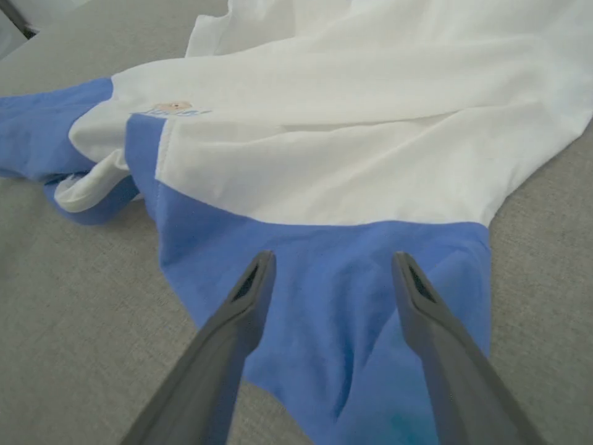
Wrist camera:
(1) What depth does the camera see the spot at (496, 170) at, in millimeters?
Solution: Around 164 mm.
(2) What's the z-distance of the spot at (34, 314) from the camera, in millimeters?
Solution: Around 202 mm.
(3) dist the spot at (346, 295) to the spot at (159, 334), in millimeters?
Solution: Around 104 mm.
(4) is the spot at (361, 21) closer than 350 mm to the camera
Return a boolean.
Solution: True
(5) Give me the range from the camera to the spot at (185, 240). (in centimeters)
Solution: Around 17.1 cm.
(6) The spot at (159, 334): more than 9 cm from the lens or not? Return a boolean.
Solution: True
